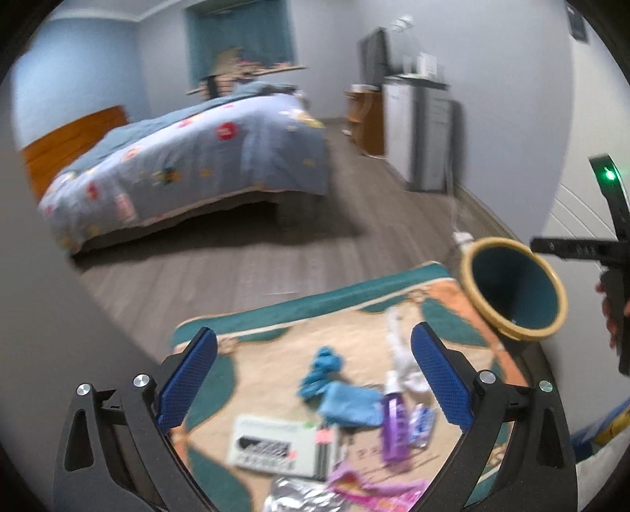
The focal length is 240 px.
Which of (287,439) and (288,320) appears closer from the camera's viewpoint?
(287,439)

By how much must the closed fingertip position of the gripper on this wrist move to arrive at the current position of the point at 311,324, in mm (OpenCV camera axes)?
(-6, 65, 235)

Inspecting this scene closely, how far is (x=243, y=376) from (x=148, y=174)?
95.4 cm

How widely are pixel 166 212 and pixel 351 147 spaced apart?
1568 mm

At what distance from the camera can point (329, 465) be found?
0.199 meters

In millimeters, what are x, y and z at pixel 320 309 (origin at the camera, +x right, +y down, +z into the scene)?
(8, 79, 381)

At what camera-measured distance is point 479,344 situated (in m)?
0.289

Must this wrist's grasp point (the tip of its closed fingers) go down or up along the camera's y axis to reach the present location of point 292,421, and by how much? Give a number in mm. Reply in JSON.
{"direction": "down", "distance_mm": 159}

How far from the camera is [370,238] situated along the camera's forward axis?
2.968 feet

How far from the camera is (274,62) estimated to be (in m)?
2.435

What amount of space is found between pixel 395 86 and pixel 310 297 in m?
1.199

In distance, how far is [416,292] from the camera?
14.84 inches

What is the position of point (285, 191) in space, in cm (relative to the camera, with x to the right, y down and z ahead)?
(-11.7, -26.2, 89.8)

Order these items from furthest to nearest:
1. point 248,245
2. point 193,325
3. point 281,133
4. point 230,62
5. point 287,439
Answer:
1. point 230,62
2. point 248,245
3. point 281,133
4. point 193,325
5. point 287,439

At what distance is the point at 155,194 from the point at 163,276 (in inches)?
14.03

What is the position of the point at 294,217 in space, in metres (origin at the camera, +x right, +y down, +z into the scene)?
(-0.089, -0.177, 0.998)

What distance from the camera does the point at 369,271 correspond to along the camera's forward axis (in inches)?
30.44

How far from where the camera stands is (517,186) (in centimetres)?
65.4

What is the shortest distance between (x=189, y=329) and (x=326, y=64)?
3350mm

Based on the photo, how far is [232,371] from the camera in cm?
31.8

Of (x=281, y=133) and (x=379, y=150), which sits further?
(x=379, y=150)

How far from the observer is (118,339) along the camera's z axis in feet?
1.060

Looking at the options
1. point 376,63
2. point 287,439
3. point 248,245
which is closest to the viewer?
point 287,439

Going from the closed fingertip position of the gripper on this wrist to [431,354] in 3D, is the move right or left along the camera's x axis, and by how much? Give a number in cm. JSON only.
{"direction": "right", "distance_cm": 4.9}

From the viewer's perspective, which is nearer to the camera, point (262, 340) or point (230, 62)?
point (262, 340)

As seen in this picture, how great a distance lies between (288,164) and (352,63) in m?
2.798

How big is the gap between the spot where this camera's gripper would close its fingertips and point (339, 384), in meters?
0.177
